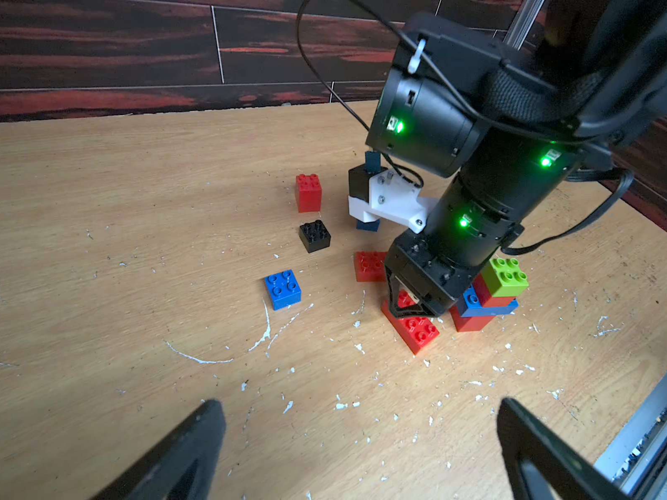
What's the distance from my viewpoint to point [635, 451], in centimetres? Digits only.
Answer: 28.5
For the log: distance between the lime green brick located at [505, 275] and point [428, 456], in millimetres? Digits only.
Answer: 174
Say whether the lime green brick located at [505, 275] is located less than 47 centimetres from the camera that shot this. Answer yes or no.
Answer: yes
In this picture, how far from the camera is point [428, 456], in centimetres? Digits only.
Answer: 25.0
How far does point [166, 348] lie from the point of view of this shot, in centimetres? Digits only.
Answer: 28.0
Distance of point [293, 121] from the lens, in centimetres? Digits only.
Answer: 56.2
